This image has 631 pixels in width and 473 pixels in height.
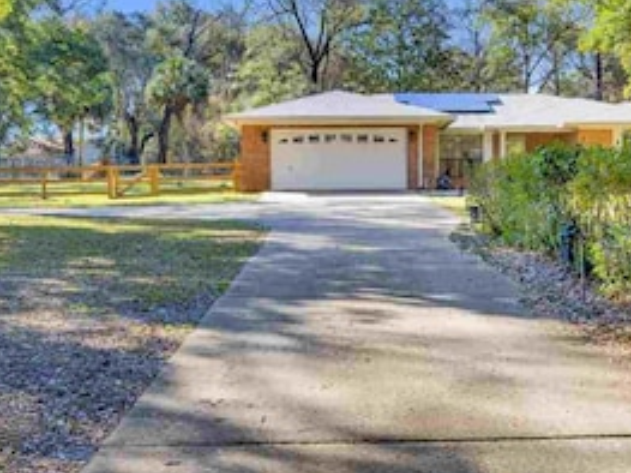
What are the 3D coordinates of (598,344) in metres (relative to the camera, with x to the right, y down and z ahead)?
(1.92, 0.73, 5.51)

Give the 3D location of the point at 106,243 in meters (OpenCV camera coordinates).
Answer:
(-3.00, 0.09, 12.01)

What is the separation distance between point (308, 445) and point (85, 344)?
253 cm

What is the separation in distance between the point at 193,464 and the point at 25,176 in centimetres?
2788

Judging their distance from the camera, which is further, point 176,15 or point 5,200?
point 176,15

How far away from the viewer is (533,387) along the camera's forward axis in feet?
14.9

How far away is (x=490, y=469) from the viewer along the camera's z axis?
338cm

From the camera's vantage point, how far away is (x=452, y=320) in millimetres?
6394

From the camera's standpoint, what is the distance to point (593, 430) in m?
3.83

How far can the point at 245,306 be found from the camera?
713 cm

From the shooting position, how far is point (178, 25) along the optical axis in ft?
143

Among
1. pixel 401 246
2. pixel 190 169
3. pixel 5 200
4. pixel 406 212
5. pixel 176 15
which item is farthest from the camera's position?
pixel 176 15

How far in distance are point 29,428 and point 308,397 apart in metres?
1.39

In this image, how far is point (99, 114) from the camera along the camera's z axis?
46265 millimetres

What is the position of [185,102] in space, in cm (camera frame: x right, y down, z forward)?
(-650, -684, 4148)

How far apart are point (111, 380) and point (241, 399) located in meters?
0.88

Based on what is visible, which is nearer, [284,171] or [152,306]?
[152,306]

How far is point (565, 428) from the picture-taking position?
3.87 m

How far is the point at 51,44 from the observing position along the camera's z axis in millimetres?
34123

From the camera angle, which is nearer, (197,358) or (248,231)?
(197,358)

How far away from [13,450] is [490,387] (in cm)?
246

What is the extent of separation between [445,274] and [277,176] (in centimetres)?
1744

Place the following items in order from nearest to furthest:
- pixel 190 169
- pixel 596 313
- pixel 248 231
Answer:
pixel 596 313 < pixel 248 231 < pixel 190 169
